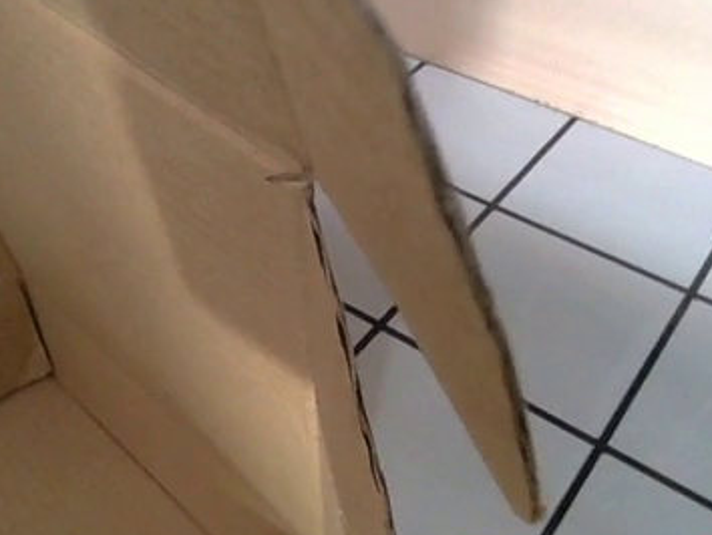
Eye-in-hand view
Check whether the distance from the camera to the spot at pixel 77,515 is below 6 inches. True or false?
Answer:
False
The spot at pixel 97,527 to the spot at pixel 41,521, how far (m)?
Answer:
Estimated: 0.020 meters.
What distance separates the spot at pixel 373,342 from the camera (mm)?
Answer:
The spot at pixel 373,342 sits about 333 millimeters away.
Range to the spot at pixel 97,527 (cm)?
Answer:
26.4 centimeters from the camera.
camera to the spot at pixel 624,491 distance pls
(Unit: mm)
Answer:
The camera is 288 millimeters from the spot at pixel 624,491.
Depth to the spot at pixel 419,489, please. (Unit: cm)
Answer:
Around 28.4 centimeters.
